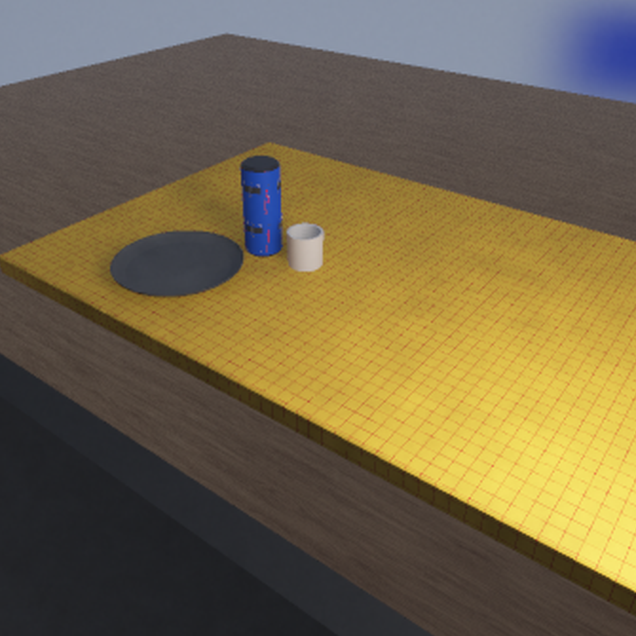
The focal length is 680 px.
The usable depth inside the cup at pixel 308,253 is 4.6 cm.
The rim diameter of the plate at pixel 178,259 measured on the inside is 17.6 cm.
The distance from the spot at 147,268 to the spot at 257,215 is 16.6 cm.
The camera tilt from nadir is 56 deg.
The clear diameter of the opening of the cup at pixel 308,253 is 4.3 cm.
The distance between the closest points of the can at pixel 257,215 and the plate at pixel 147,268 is 1.0 cm.
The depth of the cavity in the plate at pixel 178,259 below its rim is 1.0 cm.
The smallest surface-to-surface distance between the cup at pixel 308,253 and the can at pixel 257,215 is 2.0 cm.
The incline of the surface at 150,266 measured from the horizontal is 0 deg.
